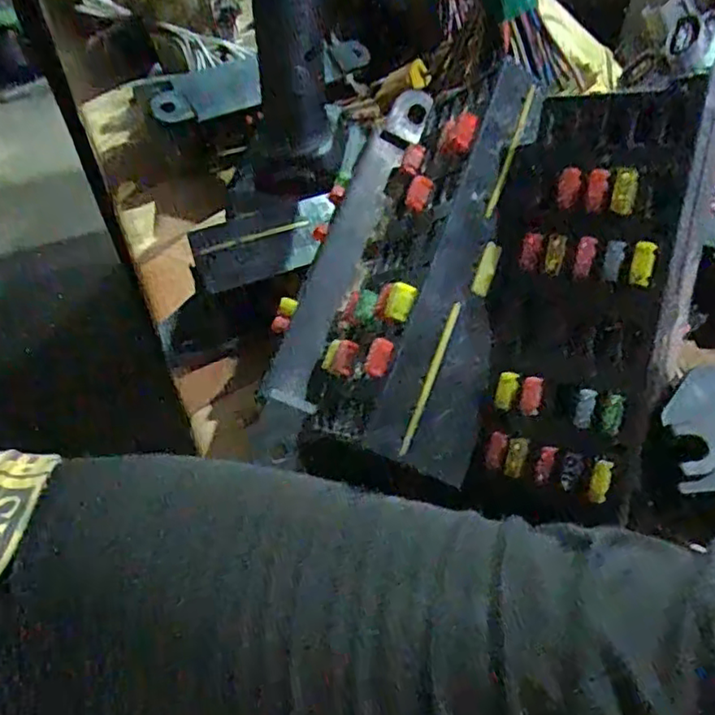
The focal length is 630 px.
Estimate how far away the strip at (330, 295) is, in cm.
23.4
